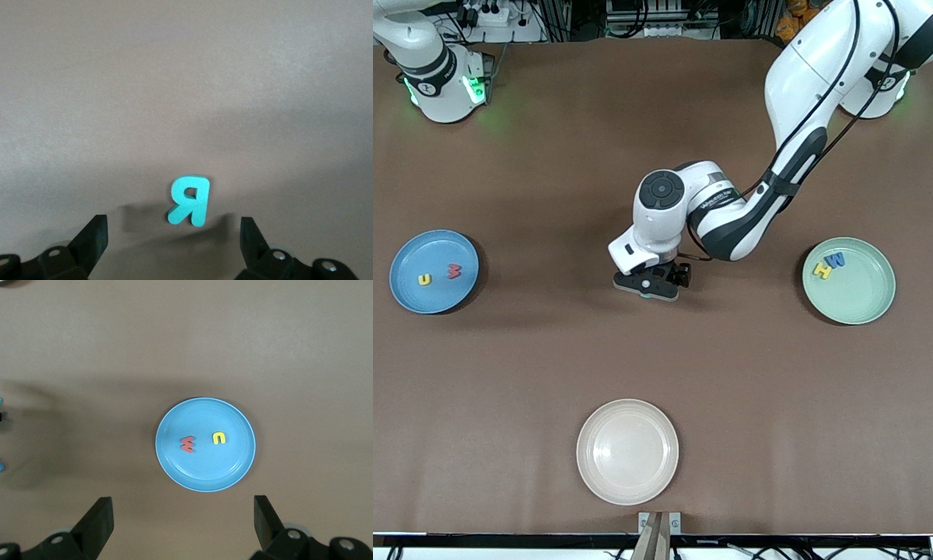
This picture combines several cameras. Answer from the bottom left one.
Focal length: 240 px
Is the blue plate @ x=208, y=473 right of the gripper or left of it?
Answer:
Right, no doubt.
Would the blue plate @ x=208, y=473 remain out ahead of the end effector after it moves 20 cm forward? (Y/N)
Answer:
Y
